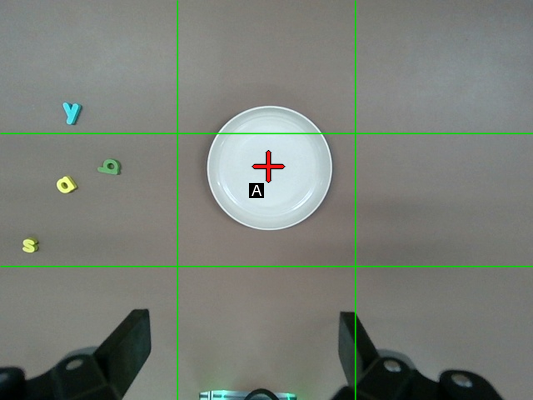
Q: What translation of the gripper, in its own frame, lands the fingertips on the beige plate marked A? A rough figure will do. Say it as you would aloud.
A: one centimetre right, seven centimetres up and thirty-eight centimetres forward
